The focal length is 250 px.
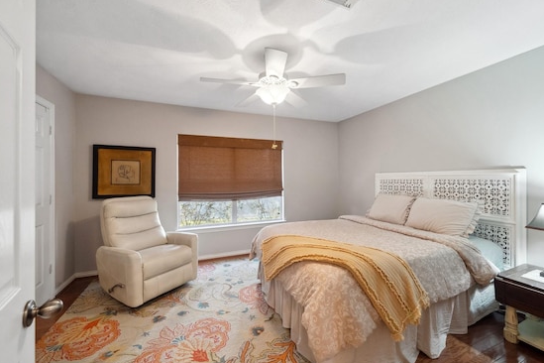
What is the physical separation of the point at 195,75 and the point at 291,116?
2.06m

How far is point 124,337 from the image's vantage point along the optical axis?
2065 millimetres

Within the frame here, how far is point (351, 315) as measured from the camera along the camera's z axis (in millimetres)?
1506

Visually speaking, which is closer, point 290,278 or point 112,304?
point 290,278

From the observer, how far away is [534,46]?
2.10m

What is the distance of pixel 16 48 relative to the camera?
67 cm

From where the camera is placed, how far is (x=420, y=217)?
2660 mm

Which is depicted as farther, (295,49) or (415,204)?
(415,204)

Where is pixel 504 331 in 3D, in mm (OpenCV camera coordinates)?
(1839, 1181, 1944)

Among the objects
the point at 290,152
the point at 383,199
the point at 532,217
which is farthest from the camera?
the point at 290,152

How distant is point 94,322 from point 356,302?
226 cm

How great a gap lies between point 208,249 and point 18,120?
3503 millimetres

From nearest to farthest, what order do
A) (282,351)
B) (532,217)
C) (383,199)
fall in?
1. (282,351)
2. (532,217)
3. (383,199)

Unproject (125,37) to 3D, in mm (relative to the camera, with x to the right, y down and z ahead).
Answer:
(-1160, -1147, 1985)

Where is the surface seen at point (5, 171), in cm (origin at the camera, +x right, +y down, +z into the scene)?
(-63, -3, 61)

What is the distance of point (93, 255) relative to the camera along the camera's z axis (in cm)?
339

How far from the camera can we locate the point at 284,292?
2149 millimetres

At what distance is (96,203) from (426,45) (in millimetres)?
4152

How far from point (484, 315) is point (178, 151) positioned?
13.2ft

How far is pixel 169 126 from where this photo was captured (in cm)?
371

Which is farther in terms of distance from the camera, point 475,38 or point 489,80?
point 489,80

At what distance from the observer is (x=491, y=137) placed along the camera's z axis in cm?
251

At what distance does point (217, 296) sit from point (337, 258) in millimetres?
1634
